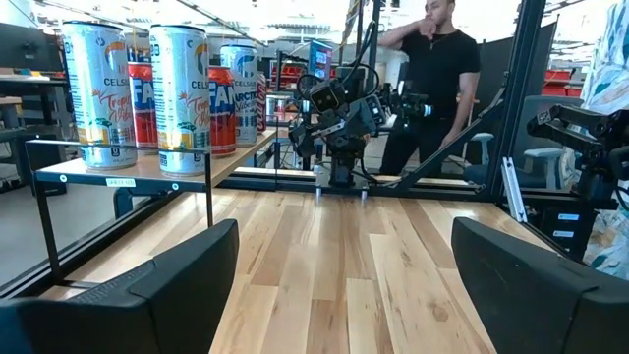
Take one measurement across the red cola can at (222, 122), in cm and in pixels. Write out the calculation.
Actual size ~ 11.7 cm
Edges: (221, 67), (224, 154)
Size in the image = sqrt((224 - 221)**2 + (154 - 67)**2) = 87 px
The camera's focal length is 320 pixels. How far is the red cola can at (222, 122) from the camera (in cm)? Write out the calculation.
Distance from the camera = focal length * actual size / size in the image = 320 * 11.7 / 87 = 43.0 cm
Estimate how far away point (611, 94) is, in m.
1.803
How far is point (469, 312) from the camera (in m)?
0.378
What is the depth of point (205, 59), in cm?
34.2
